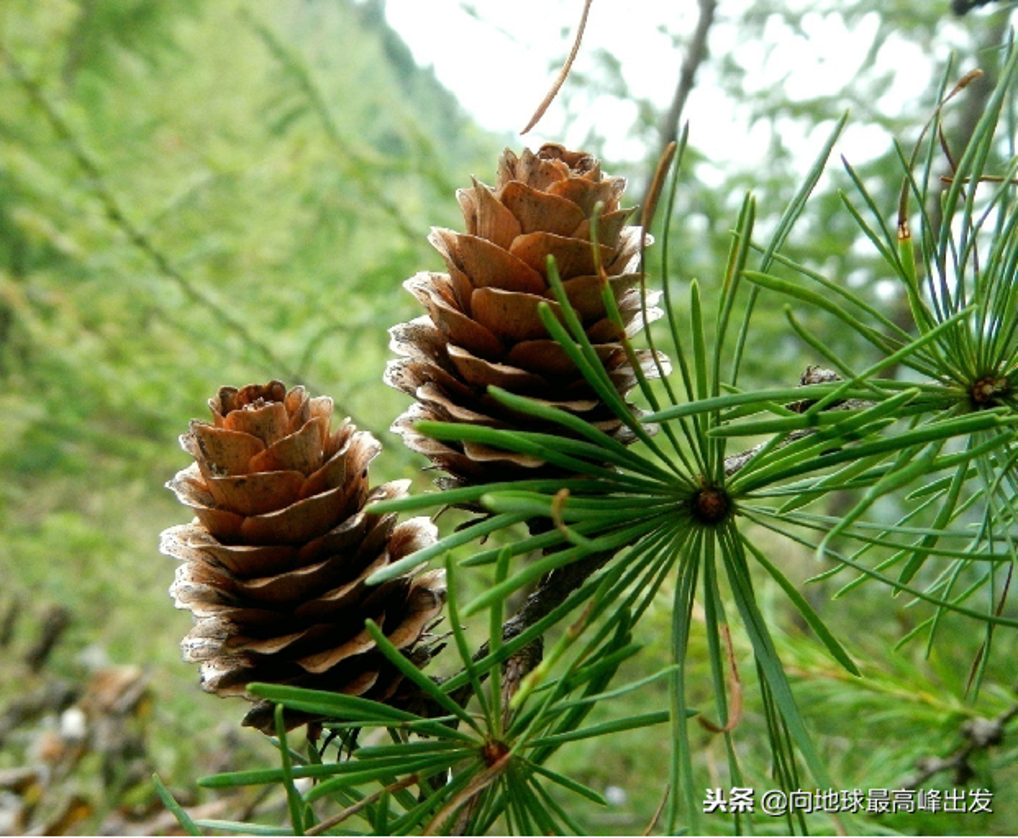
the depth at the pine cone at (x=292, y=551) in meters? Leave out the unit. 0.099
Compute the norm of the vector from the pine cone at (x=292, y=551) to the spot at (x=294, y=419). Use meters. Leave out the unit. 0.013
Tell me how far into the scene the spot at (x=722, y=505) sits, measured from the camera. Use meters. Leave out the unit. 0.093
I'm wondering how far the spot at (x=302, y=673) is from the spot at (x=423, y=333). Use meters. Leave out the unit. 0.034
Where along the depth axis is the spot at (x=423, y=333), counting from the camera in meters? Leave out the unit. 0.103
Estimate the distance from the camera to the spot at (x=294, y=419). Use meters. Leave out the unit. 0.101
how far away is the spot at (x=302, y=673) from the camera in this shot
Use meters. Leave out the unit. 0.100
